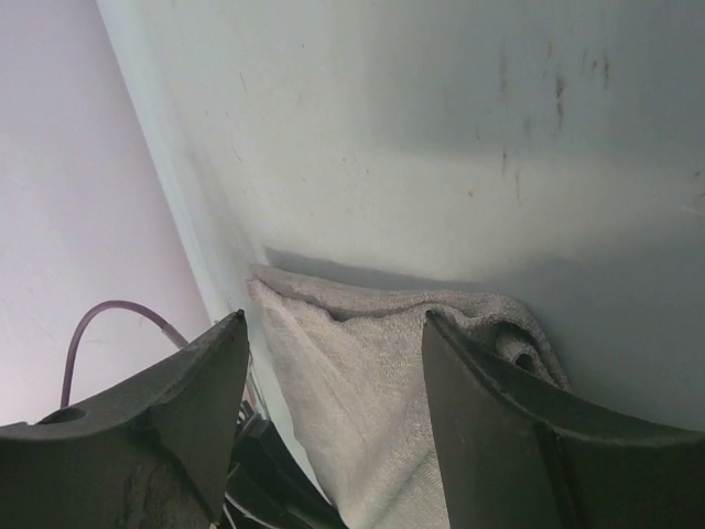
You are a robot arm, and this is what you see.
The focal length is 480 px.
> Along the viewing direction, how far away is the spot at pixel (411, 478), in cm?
20.5 centimetres
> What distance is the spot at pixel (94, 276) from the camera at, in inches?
34.1 inches
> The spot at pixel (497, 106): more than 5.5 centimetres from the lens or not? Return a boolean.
True
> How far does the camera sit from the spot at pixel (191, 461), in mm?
89 millimetres
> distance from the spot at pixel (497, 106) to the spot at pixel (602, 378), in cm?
6.2 centimetres
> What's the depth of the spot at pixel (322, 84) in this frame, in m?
0.165 metres
